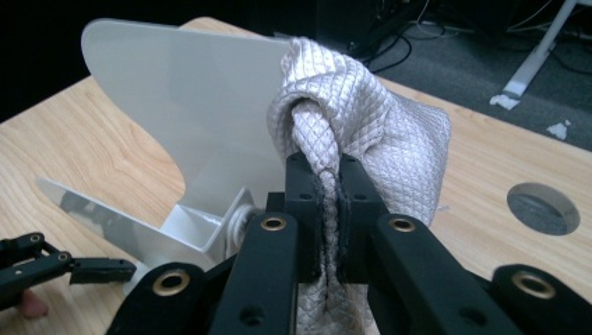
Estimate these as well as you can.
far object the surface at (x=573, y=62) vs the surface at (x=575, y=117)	the surface at (x=573, y=62)
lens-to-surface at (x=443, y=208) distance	0.252 m
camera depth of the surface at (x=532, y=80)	1.260 m
